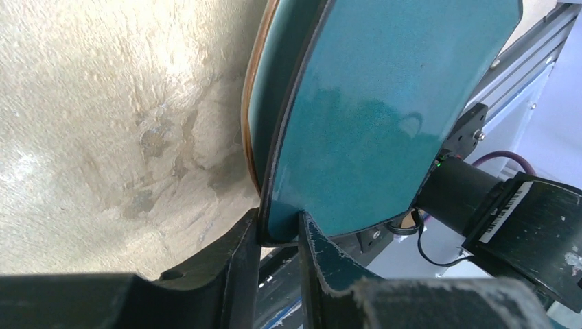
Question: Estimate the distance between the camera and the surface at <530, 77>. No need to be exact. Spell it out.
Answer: Three hundred eighty-eight millimetres

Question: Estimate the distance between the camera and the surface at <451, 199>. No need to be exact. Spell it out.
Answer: Two hundred sixty-two millimetres

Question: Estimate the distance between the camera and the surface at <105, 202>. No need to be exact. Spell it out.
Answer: One hundred twenty-one millimetres

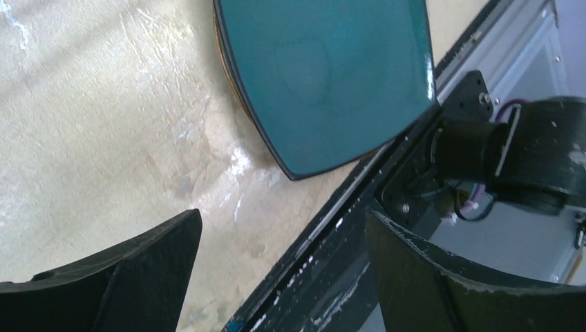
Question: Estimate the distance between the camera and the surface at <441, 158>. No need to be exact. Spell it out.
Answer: Three hundred two millimetres

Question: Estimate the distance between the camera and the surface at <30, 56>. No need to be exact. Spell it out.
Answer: One hundred fifty-seven millimetres

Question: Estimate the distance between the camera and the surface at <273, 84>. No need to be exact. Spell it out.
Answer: One hundred ninety-nine millimetres

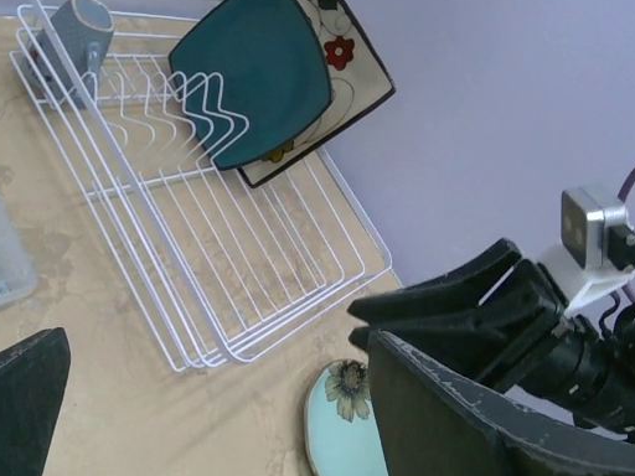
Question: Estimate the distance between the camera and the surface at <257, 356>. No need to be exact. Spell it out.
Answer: Five hundred eighty-six millimetres

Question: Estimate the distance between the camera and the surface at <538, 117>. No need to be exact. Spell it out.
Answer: Seven hundred eighty-three millimetres

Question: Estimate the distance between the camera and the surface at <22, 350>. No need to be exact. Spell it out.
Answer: One hundred thirteen millimetres

